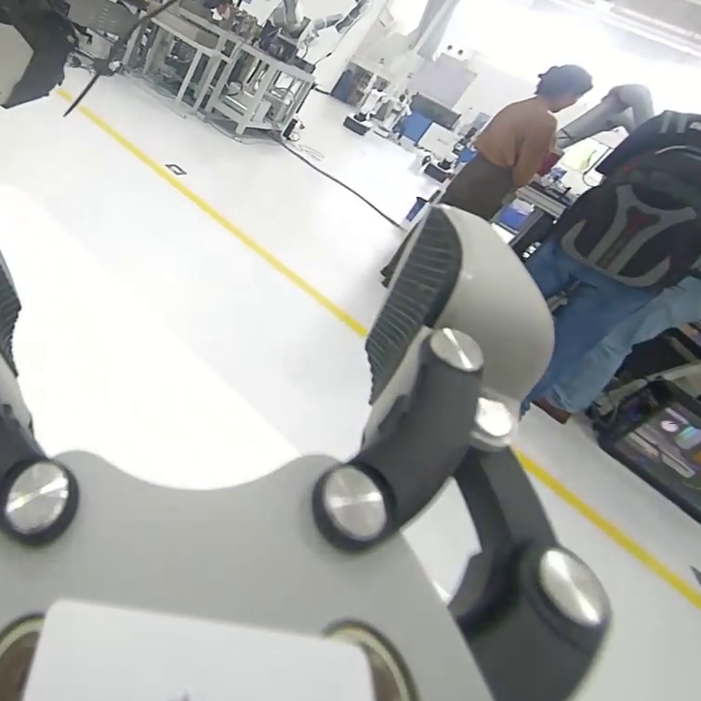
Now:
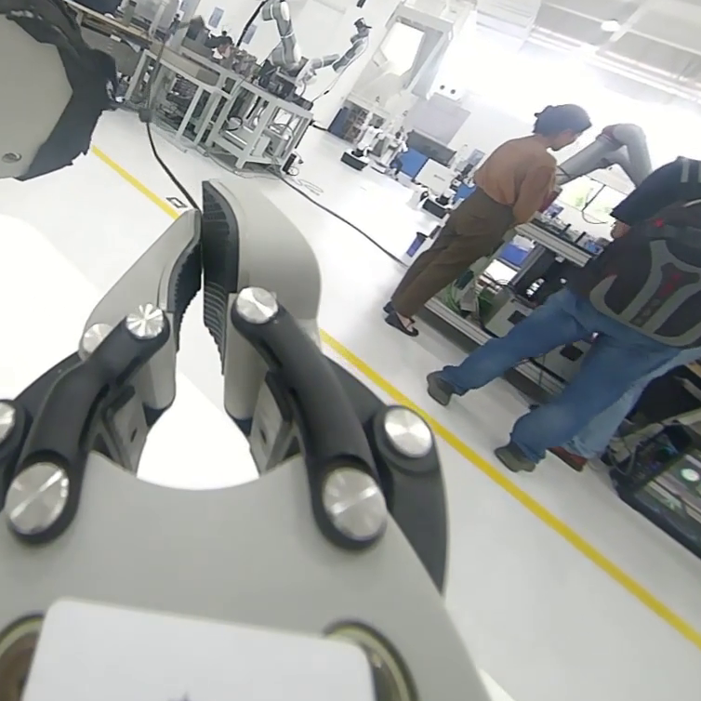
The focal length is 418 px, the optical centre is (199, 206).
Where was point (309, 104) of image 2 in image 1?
[311, 67]
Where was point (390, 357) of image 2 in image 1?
hidden
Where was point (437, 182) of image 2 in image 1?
[440, 146]
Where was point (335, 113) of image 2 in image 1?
[338, 76]
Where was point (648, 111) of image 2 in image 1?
[660, 71]
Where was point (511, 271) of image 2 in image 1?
[509, 235]
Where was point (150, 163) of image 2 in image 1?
[147, 129]
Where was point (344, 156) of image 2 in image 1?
[346, 121]
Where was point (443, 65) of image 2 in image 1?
[452, 24]
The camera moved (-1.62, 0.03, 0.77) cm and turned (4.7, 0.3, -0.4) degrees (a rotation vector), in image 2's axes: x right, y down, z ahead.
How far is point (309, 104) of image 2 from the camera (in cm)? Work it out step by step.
In image 1: (311, 67)
Lens distortion: small
With the camera's turn undone = (311, 67) rotated by (-4.7, -0.3, 0.4) degrees = (307, 105)
Shift in x = 307 - 309 = -2 px, too small to triangulate
Depth ≈ 435.5 cm
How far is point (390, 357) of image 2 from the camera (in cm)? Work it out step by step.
In image 1: hidden, so can't triangulate
Depth ≈ 223.4 cm
